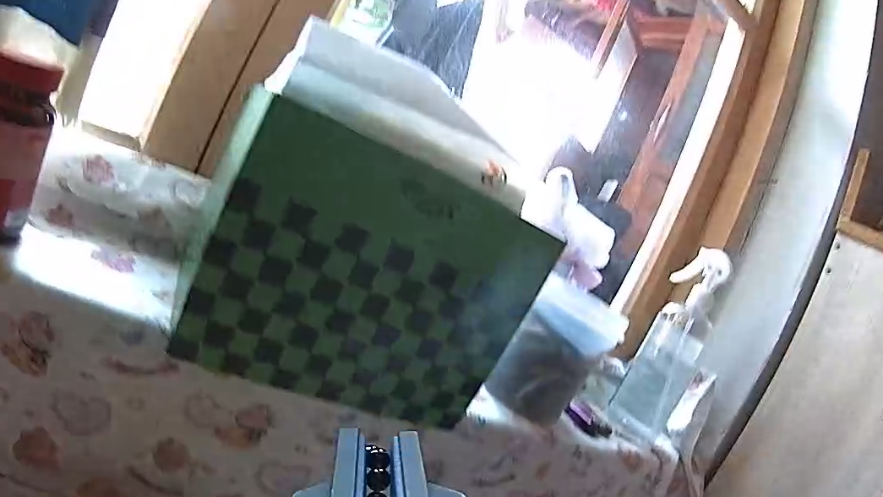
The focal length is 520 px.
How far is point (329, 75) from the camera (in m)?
0.237
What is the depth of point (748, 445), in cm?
46.6
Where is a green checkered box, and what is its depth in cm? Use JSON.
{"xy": [347, 275], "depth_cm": 24.5}
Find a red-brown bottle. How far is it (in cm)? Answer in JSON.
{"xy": [9, 114], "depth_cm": 20.9}
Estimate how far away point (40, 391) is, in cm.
24.8
